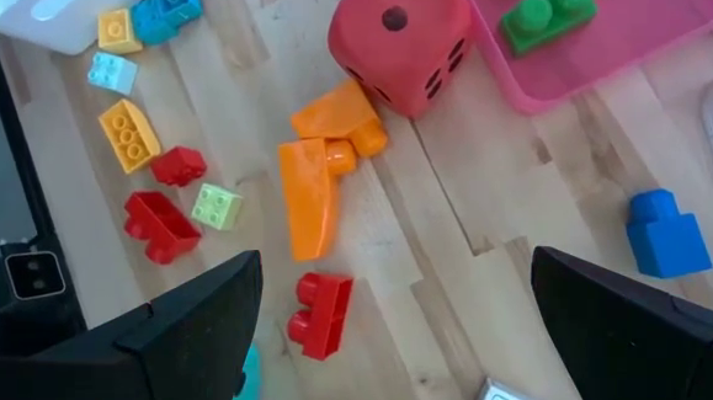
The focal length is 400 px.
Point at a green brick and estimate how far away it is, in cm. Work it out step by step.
Location: (218, 203)
Opposite edges: (197, 200), (236, 215)
Span in pixels = √((236 − 197)² + (215 − 200)²) = 42 px
True span ≈ 3.5 cm
Depth = focal length × true span / span in pixels = 400 × 3.5 / 42 = 33.3 cm
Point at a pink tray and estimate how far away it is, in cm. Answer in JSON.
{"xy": [650, 14], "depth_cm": 30.5}
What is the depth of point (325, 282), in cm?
31.0
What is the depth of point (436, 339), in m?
0.322
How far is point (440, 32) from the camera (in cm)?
25.8
